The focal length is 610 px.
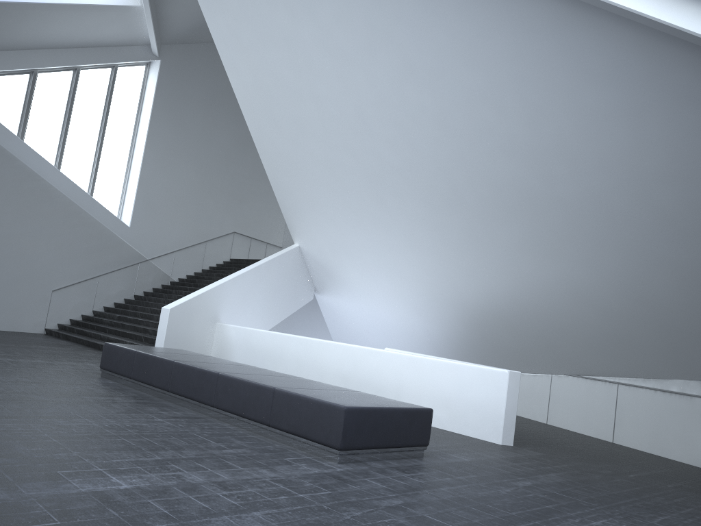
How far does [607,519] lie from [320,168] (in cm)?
1046

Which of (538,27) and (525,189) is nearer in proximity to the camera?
(538,27)

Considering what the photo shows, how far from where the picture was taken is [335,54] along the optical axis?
435 inches

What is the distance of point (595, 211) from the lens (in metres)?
9.08

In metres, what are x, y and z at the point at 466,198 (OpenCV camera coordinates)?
(2.12, -1.17, 11.11)

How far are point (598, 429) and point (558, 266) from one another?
11.5ft

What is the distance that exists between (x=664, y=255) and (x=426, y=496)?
556 centimetres

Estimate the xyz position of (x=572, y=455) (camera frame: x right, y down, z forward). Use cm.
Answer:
(329, 284, 899)

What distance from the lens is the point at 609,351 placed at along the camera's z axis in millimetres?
11067

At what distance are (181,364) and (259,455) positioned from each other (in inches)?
112

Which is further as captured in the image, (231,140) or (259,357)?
(231,140)

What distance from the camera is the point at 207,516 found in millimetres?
3949

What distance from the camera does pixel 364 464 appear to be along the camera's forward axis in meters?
6.24

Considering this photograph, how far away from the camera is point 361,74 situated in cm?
1091

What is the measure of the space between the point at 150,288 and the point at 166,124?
574 cm

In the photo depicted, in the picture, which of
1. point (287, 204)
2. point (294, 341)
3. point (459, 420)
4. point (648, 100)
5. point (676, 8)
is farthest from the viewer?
point (287, 204)

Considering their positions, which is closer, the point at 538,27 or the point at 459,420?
the point at 538,27

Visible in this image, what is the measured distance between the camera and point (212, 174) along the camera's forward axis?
922 inches

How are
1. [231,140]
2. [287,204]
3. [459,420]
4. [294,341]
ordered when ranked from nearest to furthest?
[459,420] → [294,341] → [287,204] → [231,140]

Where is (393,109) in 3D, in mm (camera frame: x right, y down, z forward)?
(770, -2754, 10929)

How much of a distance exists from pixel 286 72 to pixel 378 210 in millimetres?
3557

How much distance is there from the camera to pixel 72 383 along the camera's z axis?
29.2 feet

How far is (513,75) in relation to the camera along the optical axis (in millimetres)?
8512
